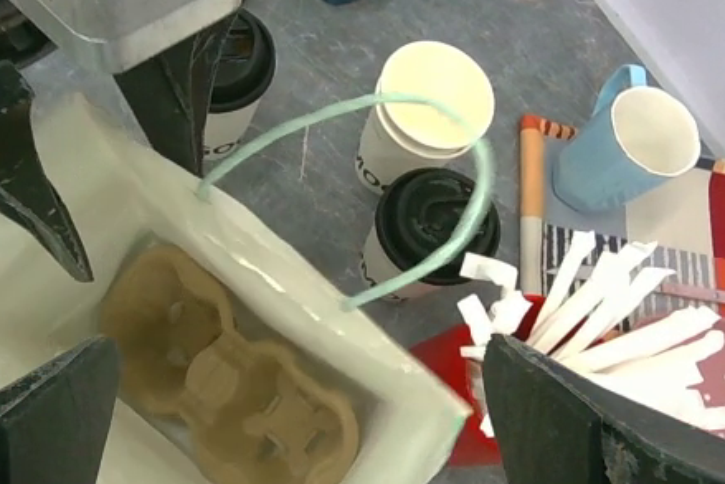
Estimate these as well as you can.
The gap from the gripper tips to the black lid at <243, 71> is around 339 mm.
